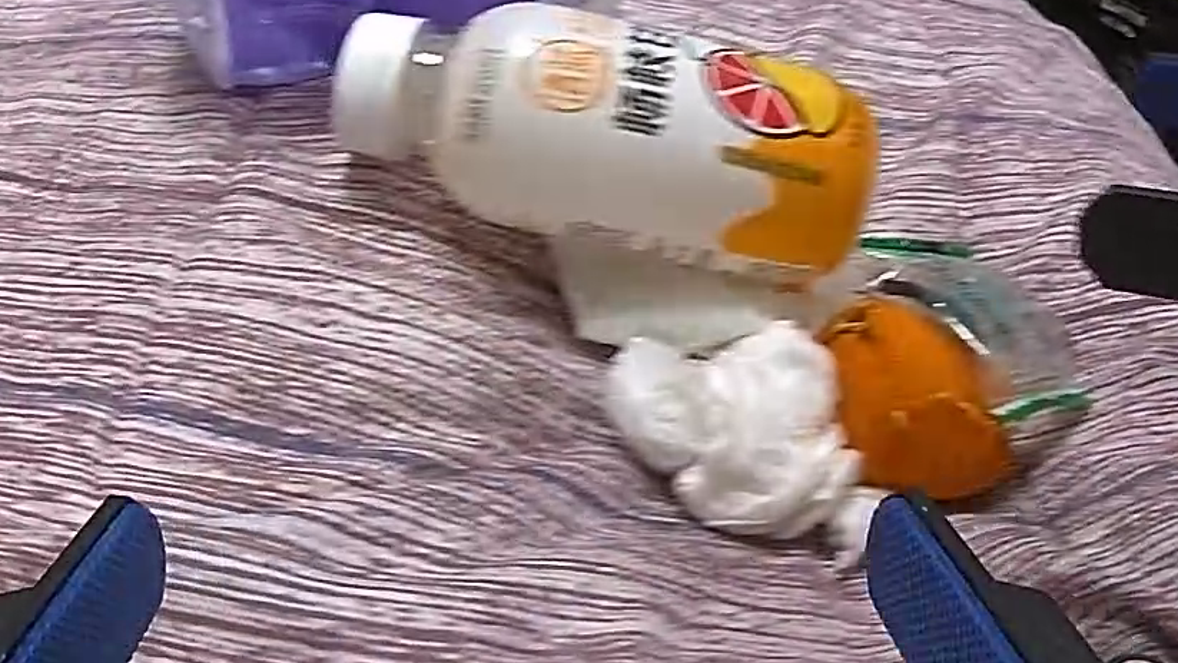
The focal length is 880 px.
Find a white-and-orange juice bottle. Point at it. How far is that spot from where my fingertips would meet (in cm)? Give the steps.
Where the fingertips would meet: pixel (518, 482), depth ≈ 13.1 cm
White-and-orange juice bottle: pixel (551, 122), depth ≈ 21.2 cm
Ahead = object depth - fingertip depth = 21.2 - 13.1 = 8.1 cm
Right of the fingertips ≈ 0.8 cm
Down from the fingertips ≈ -6.6 cm
Straight-line distance = √(ahead² + right² + down²) = √(8.1² + 0.8² + (-6.6)²) = 10.5 cm
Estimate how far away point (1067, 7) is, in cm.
67.8
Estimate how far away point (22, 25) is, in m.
0.316
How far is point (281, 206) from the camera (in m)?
0.236
